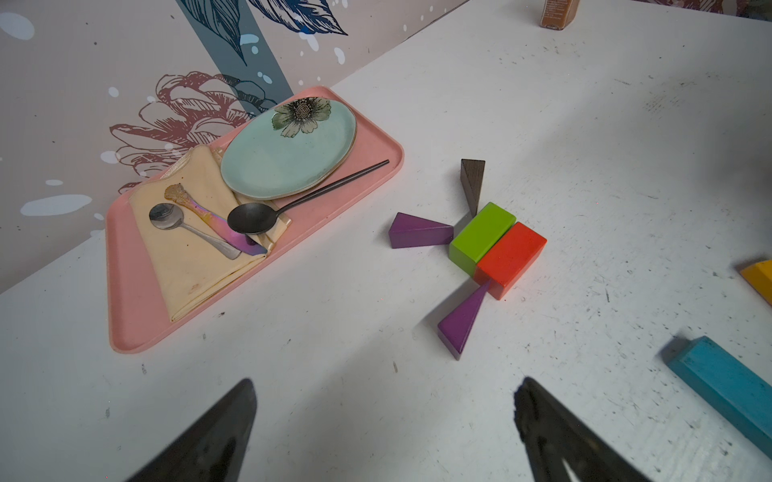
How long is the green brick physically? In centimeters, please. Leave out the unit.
6.6

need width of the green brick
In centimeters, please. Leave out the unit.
2.8

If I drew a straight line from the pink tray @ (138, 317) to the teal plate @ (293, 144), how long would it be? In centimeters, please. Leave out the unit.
27.3

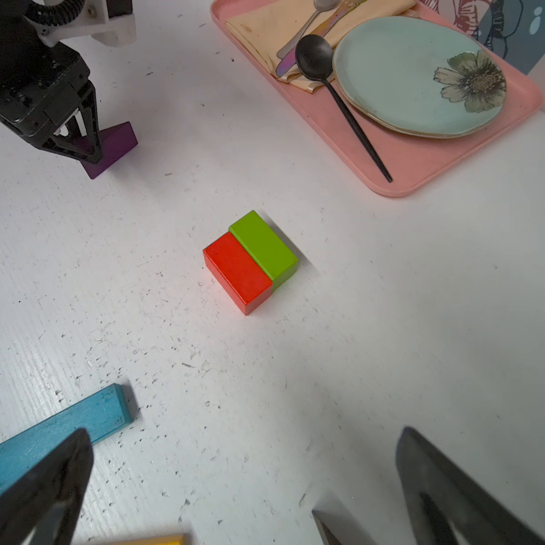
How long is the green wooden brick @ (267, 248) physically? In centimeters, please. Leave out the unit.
6.4

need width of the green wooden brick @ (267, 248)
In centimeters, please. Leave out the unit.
2.8

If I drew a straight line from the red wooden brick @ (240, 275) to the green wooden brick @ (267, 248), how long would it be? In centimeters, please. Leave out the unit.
3.3

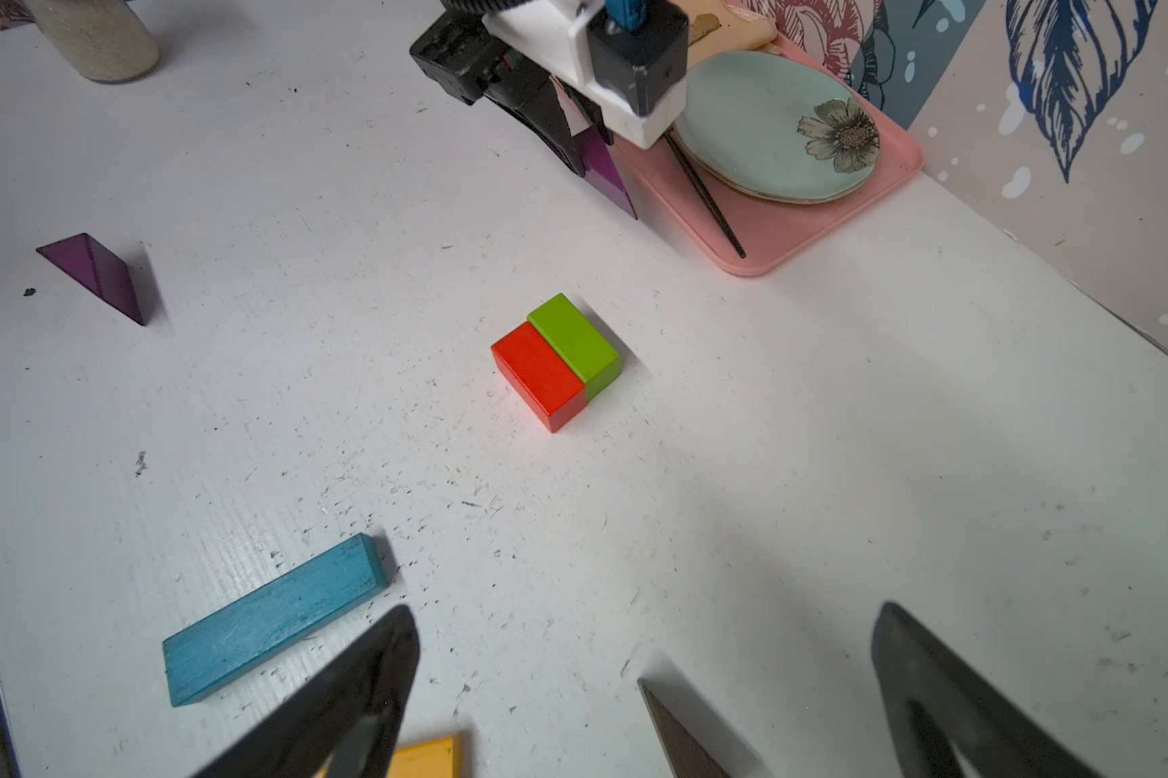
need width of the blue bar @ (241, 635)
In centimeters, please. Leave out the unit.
3.1

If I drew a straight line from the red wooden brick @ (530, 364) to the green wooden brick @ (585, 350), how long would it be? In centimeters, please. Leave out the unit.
3.5

